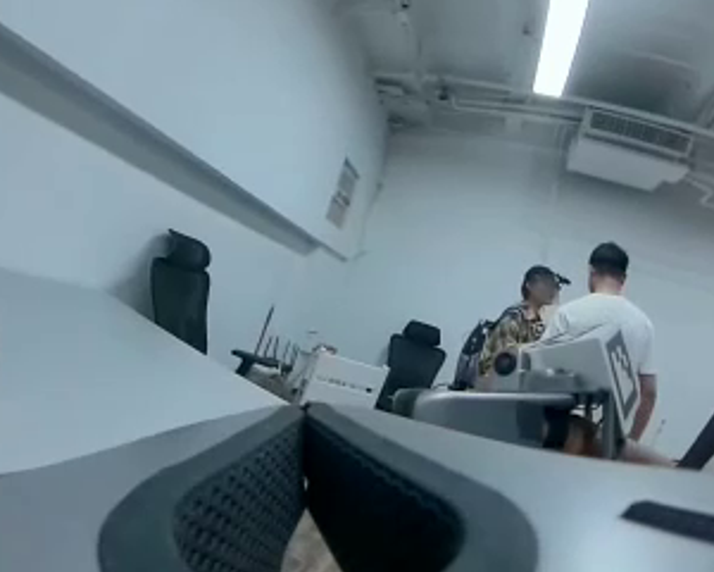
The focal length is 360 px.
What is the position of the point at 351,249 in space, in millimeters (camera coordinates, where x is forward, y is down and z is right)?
(3292, -338, -51)

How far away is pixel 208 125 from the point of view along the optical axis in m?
1.377

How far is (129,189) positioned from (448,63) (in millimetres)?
2550

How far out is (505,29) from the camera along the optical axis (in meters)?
2.068

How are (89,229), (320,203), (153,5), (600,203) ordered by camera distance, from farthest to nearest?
(600,203) > (320,203) > (89,229) > (153,5)

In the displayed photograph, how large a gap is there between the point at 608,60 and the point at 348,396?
2775 mm

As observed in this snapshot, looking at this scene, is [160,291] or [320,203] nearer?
[160,291]

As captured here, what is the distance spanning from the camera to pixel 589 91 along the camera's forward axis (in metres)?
2.388

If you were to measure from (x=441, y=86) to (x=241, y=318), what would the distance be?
2.238 meters

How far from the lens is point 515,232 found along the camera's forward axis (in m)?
3.052

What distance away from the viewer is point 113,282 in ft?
4.396

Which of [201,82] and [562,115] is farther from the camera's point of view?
[562,115]

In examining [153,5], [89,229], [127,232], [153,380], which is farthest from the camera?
[127,232]

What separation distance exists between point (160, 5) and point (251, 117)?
703mm

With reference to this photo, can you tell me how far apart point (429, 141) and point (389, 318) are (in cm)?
175.3

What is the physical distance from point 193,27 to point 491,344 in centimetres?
205.3

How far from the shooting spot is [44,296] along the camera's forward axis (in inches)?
34.40

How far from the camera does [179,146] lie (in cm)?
130.7

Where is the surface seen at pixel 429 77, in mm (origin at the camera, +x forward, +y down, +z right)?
(2485, -1578, 596)

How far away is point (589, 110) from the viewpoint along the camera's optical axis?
7.559ft

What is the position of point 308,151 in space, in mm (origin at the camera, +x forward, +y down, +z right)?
(2182, -865, -302)

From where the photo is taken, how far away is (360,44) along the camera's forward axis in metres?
2.390

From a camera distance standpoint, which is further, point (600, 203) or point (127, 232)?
point (600, 203)
